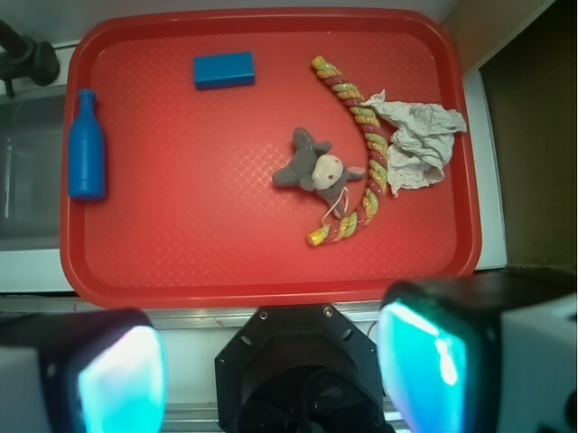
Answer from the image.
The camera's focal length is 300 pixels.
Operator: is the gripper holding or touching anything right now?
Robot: no, the gripper is open and isn't holding or touching anything.
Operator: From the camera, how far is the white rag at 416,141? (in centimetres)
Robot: Somewhere near 28.8 centimeters.
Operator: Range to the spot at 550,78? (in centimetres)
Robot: Roughly 22.8 centimeters from the viewpoint.
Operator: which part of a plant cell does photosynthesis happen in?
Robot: the chloroplast
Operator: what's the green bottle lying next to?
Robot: the bottle is actually blue, and it's lying by the left edge of the tray.
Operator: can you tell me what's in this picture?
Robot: a robot gripper is above a red tray with a bottle, a rectangular block, a stuffed animal, a twisted rope-like piece and a crumpled cloth on it.
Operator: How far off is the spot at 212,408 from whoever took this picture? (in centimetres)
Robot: The camera is 28.3 centimeters from the spot at 212,408.
